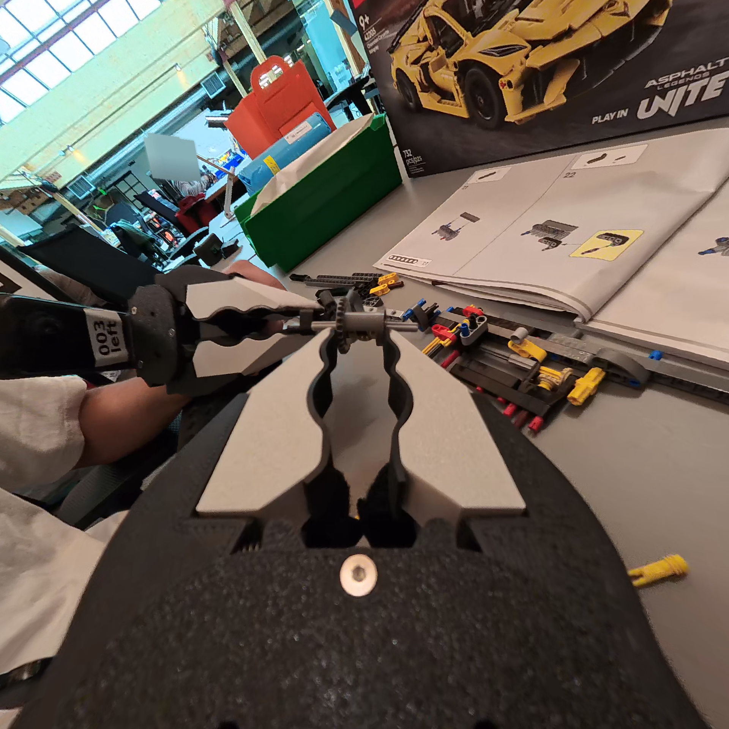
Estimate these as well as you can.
Can you tell me which is farther away, the point at (291, 320) or the point at (610, 200)? Answer: the point at (291, 320)
Can you tell me which is farther away, the point at (312, 685) or the point at (271, 169)? Answer: the point at (271, 169)
Can you tell me which is farther away, the point at (645, 295) or the point at (724, 320)? Answer: the point at (645, 295)
Tell me how far it is between the point at (645, 295) and the point at (271, 169). Answer: 122.1 centimeters
Depth estimate for the point at (118, 659), please. Answer: 4.1 centimeters
The point at (291, 320) is how far from the point at (724, 320)? Answer: 38.7 centimeters
